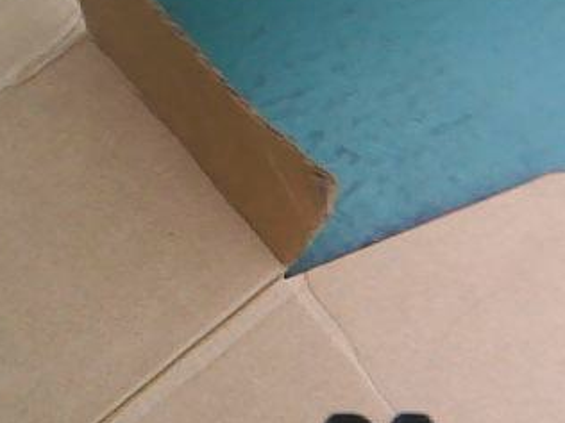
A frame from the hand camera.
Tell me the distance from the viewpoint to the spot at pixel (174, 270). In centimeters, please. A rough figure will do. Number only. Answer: 28
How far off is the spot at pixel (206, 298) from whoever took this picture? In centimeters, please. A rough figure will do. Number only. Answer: 28
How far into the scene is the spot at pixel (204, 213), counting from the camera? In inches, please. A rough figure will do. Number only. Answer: 11
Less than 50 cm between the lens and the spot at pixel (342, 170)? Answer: yes
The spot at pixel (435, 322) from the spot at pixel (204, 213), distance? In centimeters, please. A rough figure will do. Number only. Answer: 8
